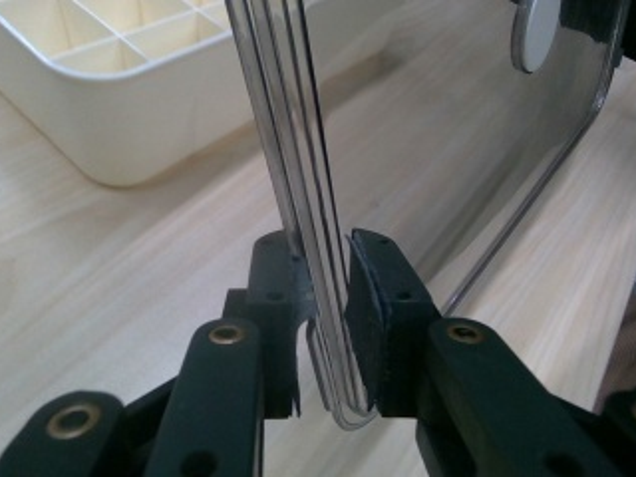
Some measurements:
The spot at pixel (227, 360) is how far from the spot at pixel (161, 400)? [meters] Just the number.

0.014

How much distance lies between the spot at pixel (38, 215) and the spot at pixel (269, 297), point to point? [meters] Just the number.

0.191

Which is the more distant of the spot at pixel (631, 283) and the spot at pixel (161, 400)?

spot at pixel (631, 283)

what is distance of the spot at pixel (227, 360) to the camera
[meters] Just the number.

0.064

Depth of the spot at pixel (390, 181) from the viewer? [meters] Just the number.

0.286

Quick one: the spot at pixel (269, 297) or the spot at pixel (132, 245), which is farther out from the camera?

spot at pixel (132, 245)

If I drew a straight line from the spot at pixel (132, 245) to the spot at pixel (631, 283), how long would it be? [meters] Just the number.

0.292

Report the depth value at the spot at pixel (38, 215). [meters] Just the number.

0.211

